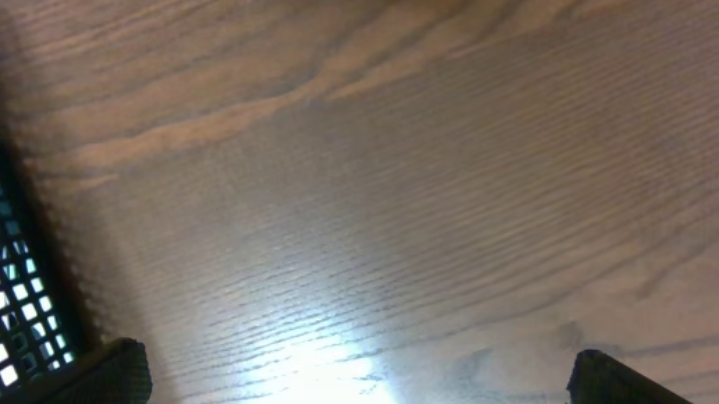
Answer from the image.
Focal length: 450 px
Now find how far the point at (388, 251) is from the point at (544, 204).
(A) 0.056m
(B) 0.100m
B
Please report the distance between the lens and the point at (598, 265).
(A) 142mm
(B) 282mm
B
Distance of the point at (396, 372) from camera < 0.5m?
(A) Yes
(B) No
A
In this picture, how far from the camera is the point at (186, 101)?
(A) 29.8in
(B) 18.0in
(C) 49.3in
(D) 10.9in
D
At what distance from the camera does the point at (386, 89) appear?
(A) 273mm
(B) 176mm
A
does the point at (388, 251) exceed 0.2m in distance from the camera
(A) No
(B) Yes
B
